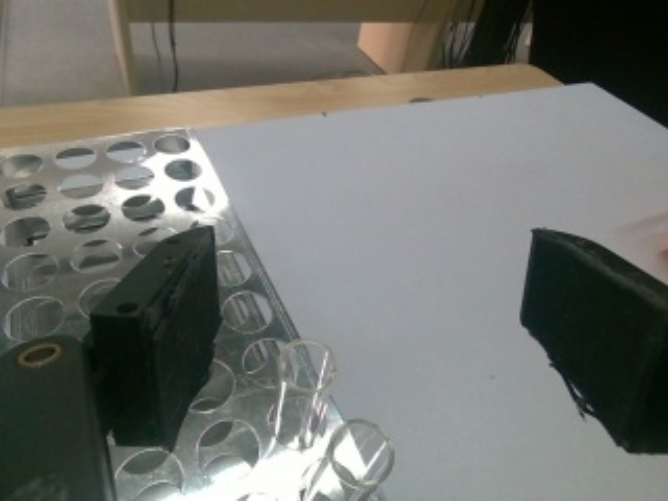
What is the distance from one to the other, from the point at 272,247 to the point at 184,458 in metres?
0.180

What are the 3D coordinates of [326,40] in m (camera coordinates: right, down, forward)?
(-0.038, -1.069, 2.302)

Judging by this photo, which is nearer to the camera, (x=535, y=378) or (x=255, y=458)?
(x=255, y=458)

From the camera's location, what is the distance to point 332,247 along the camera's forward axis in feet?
1.018

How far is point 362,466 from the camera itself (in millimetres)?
140

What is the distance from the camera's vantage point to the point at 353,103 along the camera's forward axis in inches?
19.58

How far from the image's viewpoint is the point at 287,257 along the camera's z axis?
0.971 feet

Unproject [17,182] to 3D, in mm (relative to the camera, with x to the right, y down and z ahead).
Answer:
(-145, -31, 204)

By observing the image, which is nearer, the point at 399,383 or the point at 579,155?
the point at 399,383

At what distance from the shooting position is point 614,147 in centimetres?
48.1

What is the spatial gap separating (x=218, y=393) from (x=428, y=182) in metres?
0.281

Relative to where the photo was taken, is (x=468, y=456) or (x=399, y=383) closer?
(x=468, y=456)

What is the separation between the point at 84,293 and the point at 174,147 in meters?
0.101

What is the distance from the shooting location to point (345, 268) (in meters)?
0.299

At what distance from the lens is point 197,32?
7.021 ft

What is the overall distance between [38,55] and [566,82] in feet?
6.424

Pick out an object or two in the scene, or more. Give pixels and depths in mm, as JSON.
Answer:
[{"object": "metal rack", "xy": [92, 241], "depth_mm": 186}]

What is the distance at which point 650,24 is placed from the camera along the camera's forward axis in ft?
3.416
